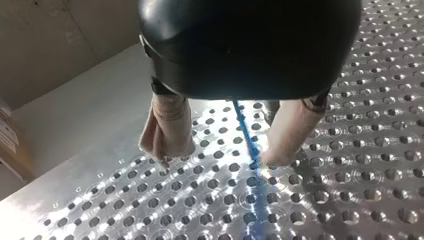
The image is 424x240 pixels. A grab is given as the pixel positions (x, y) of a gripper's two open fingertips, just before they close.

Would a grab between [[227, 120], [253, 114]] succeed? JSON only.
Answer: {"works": true}

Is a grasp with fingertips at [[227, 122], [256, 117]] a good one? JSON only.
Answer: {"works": true}

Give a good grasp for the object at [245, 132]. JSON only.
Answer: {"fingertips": [[227, 130], [258, 121]]}

